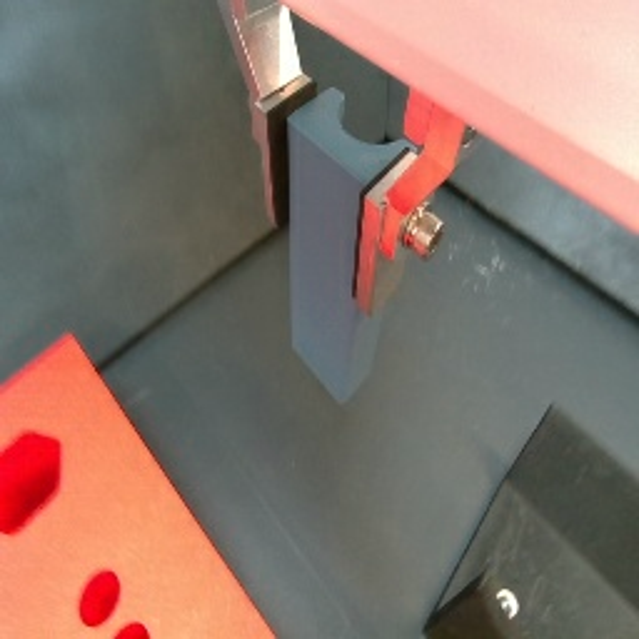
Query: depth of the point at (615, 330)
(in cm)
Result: 27.5
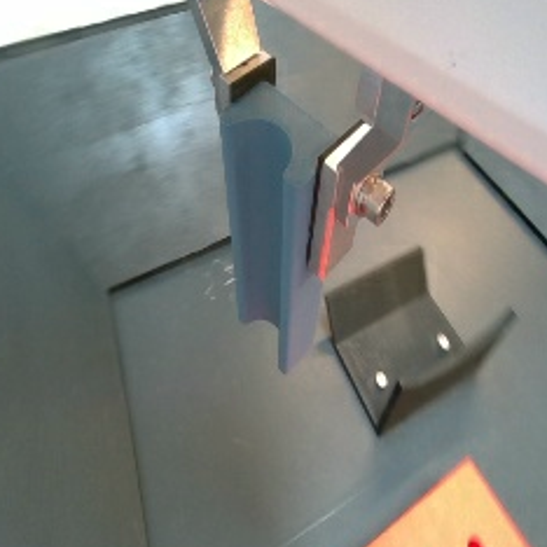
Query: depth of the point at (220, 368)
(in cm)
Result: 36.4
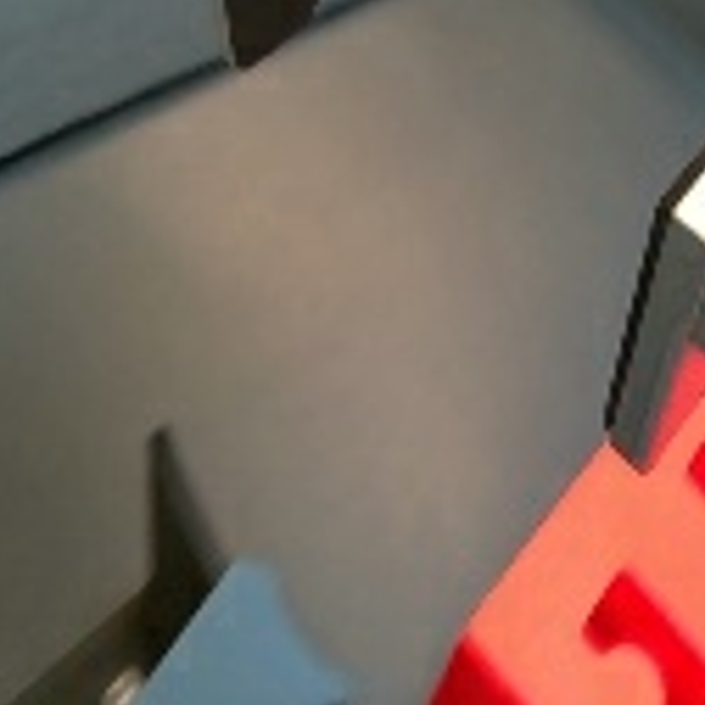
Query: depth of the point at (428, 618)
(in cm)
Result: 32.6
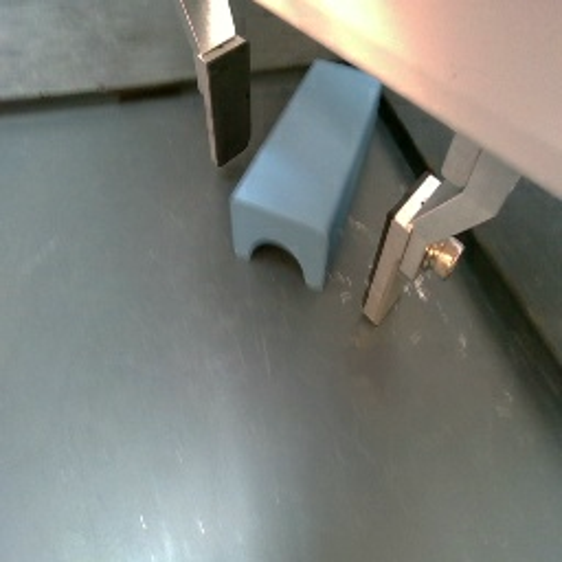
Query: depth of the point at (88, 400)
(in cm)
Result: 11.2
